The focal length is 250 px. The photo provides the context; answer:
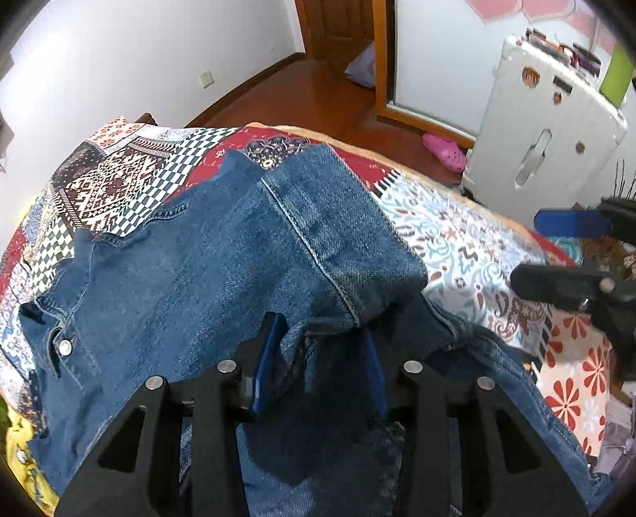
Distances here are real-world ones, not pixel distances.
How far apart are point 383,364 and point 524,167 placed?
0.73 meters

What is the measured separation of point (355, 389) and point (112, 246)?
0.801ft

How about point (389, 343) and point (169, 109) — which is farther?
point (169, 109)

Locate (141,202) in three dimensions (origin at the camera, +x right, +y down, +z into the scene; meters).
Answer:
(-0.232, -0.073, 0.264)

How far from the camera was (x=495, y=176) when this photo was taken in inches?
23.35

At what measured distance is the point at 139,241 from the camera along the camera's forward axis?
0.19m

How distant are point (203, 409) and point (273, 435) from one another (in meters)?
0.06

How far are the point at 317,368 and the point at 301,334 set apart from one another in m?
0.02

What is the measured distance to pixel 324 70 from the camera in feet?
4.62

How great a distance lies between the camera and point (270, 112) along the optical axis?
1203 millimetres

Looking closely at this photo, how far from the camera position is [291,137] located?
0.24m

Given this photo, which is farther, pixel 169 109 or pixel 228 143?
pixel 169 109

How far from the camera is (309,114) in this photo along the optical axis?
3.717 feet

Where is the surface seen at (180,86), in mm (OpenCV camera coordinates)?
(-783, -970, 1005)

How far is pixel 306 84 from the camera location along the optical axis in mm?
1319

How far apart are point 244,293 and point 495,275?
155 millimetres

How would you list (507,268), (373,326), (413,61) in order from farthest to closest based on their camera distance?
(413,61) > (507,268) > (373,326)

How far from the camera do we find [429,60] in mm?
644

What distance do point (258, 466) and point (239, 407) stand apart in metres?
0.07

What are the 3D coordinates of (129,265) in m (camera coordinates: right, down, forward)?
(-0.165, 0.007, 0.173)

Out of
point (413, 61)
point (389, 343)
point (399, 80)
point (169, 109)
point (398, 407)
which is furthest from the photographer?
point (169, 109)

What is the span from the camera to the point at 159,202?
0.818 feet

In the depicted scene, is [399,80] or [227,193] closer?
[227,193]
